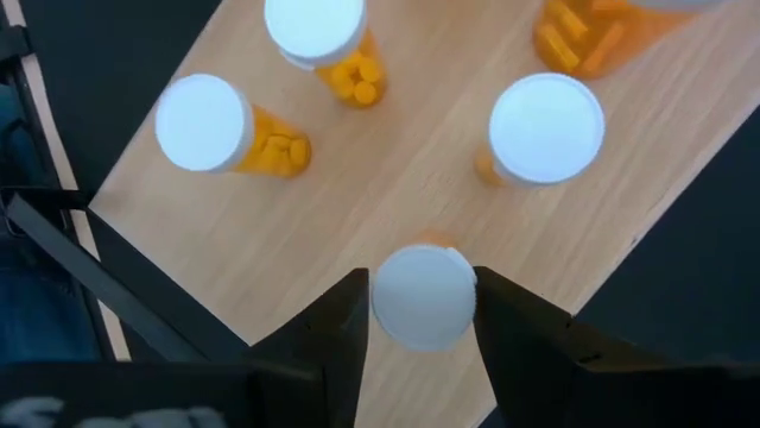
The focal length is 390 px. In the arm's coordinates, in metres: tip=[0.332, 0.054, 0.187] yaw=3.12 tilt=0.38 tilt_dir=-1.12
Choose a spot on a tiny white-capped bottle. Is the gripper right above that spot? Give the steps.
Tiny white-capped bottle: at (321, 33)
Going straight down, the gripper lands at: (418, 282)
Error right in the image ≈ -0.024 m
Error up in the image ≈ 0.066 m
Image right, in the arm's axes = (cos(yaw), sin(yaw)) = (cos(3.12), sin(3.12)) = (-1.000, 0.022)
Image up, in the arm's axes = (-sin(yaw), cos(yaw)) = (-0.022, -1.000)
Move = error right · image right + error up · image up = -0.024 · (-1.000, 0.022) + 0.066 · (-0.022, -1.000) = (0.023, -0.067) m
Goal = tip + move = (0.332, 0.054) + (0.023, -0.067) = (0.355, -0.013) m
Length of the move = √(0.023² + (-0.067)²) = 0.071 m
Lined up (within 0.02 m)? 0.071 ≥ 0.02, so no
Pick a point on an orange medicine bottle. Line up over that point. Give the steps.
Orange medicine bottle: at (591, 33)
Going straight down, the gripper lands at: (418, 282)
Error right in the image ≈ 0.058 m
Error up in the image ≈ 0.083 m
Image right, in the arm's axes = (cos(yaw), sin(yaw)) = (cos(3.12), sin(3.12)) = (-1.000, 0.022)
Image up, in the arm's axes = (-sin(yaw), cos(yaw)) = (-0.022, -1.000)
Move = error right · image right + error up · image up = 0.058 · (-1.000, 0.022) + 0.083 · (-0.022, -1.000) = (-0.060, -0.082) m
Goal = tip + move = (0.332, 0.054) + (-0.060, -0.082) = (0.272, -0.028) m
Length of the move = √((-0.060)² + (-0.082)²) = 0.102 m
Lined up to begin with (within 0.02 m)? 0.102 ≥ 0.02, so no
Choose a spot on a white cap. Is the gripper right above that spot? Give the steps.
White cap: at (548, 117)
Going straight down, the gripper lands at: (418, 282)
Error right in the image ≈ 0.032 m
Error up in the image ≈ 0.043 m
Image right, in the arm's axes = (cos(yaw), sin(yaw)) = (cos(3.12), sin(3.12)) = (-1.000, 0.022)
Image up, in the arm's axes = (-sin(yaw), cos(yaw)) = (-0.022, -1.000)
Move = error right · image right + error up · image up = 0.032 · (-1.000, 0.022) + 0.043 · (-0.022, -1.000) = (-0.033, -0.042) m
Goal = tip + move = (0.332, 0.054) + (-0.033, -0.042) = (0.299, 0.012) m
Length of the move = √((-0.033)² + (-0.042)²) = 0.053 m
Lined up (within 0.02 m)? 0.053 ≥ 0.02, so no
